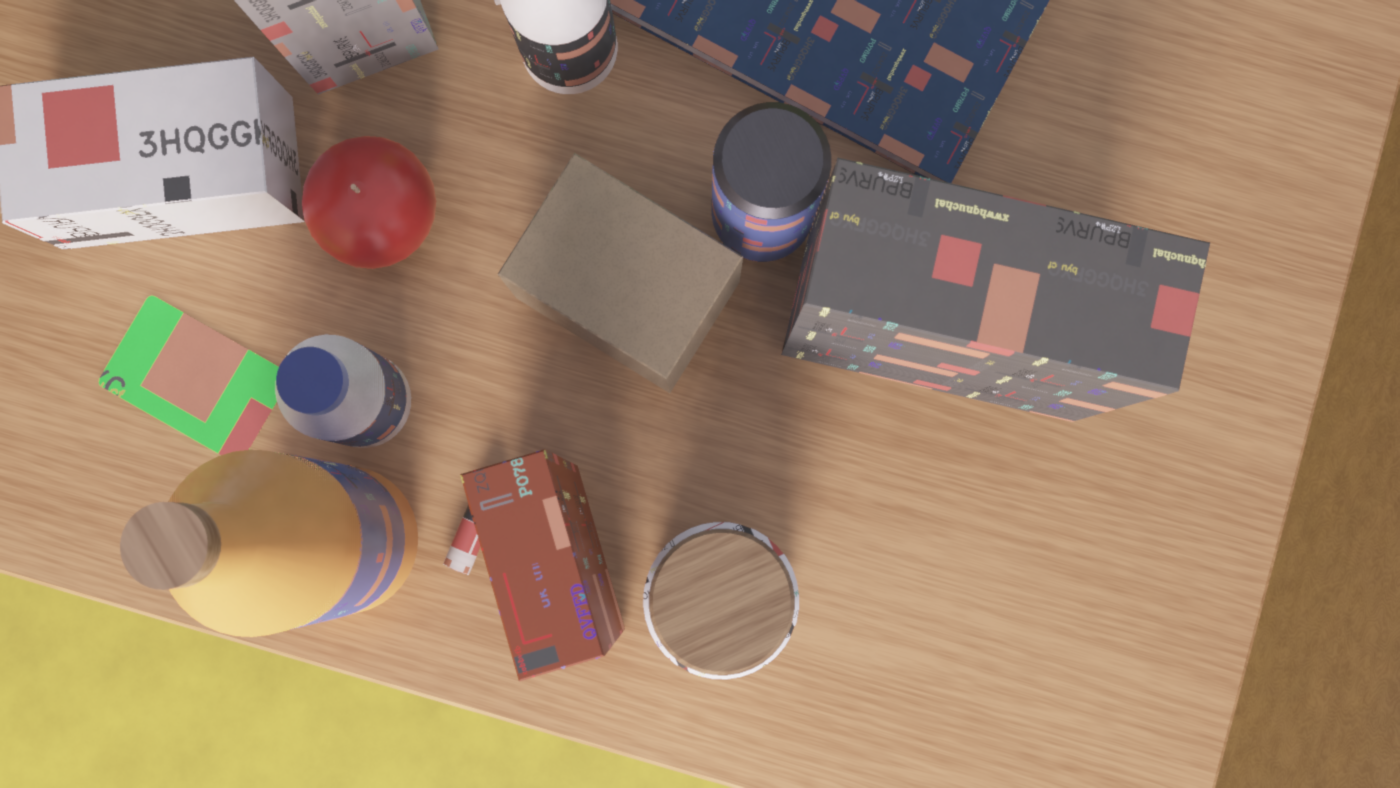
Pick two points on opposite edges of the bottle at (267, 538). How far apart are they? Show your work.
Real size ≈ 7.5 cm
Edges: (246, 450), (290, 629)
Size in the image = √((290 − 246)² + (629 − 450)²) = 184 px
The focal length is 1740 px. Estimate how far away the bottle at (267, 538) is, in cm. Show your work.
Depth = focal length × real size ÷ size in the image = 1740 × 7.5 ÷ 184 = 70.9 cm
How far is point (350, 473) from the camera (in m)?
0.803
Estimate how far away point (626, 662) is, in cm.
89.1
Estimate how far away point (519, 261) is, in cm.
81.7
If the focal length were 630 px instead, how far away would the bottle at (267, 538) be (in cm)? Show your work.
Depth = focal length × real size ÷ size in the image = 630 × 7.5 ÷ 184 = 25.7 cm
